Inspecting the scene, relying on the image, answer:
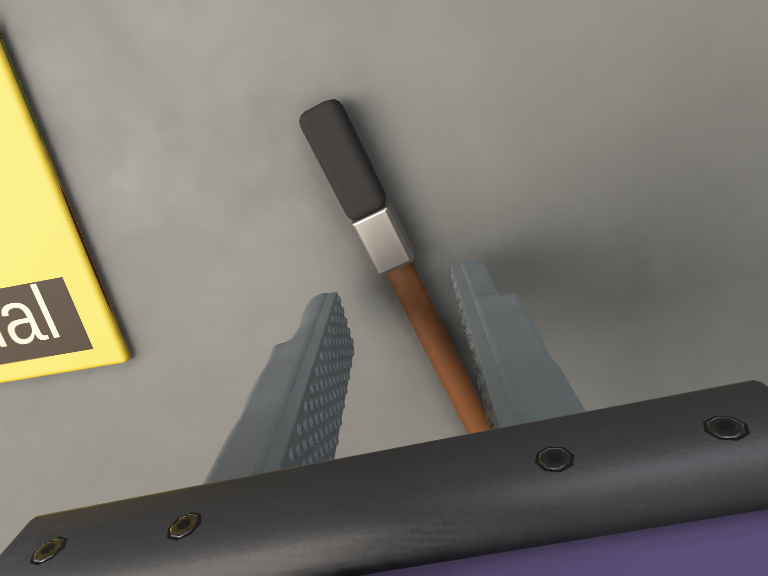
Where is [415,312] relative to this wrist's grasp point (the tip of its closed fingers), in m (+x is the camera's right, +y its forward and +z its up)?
(0.007, 0.023, -0.003)

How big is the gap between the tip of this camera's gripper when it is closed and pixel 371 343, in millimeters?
48

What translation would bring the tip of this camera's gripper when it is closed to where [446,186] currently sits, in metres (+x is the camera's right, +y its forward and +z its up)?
(0.019, 0.018, 0.047)

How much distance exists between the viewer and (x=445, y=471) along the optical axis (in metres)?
0.07

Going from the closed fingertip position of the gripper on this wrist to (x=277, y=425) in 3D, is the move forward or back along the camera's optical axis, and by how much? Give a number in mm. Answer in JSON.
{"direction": "back", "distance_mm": 77}

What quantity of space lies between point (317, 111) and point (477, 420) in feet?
0.47

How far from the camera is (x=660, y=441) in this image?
6.3 cm

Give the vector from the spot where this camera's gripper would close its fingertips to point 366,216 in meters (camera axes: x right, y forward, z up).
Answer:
(-0.013, 0.007, 0.034)

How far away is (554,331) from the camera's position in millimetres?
224

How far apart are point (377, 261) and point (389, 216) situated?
0.02 meters

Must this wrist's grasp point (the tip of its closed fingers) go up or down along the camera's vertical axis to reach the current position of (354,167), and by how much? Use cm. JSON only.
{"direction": "up", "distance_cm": 5.0}

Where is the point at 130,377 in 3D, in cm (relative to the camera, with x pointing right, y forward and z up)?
(-11.8, 23.9, -4.2)

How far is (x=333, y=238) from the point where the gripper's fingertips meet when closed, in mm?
47

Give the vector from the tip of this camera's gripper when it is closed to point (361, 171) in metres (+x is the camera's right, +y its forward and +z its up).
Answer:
(-0.014, -0.001, 0.049)

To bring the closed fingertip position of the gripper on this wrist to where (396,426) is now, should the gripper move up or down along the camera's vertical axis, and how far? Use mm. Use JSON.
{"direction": "down", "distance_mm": 58}

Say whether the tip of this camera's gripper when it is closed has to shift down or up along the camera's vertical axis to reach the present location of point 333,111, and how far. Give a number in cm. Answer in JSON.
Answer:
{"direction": "up", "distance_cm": 6.8}

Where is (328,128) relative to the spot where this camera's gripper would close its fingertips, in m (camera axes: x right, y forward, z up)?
(-0.025, -0.007, 0.063)

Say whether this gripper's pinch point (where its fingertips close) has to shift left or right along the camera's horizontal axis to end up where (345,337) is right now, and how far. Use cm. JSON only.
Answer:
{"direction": "left", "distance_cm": 2.0}

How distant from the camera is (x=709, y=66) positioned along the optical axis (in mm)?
186
